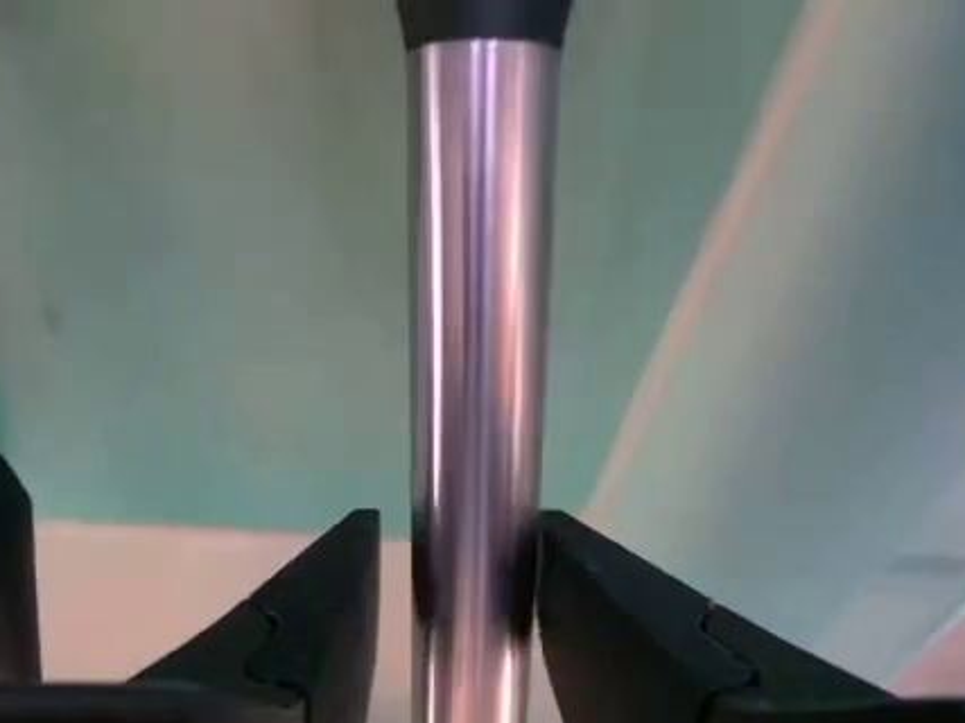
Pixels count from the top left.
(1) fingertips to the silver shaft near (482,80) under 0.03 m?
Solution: No
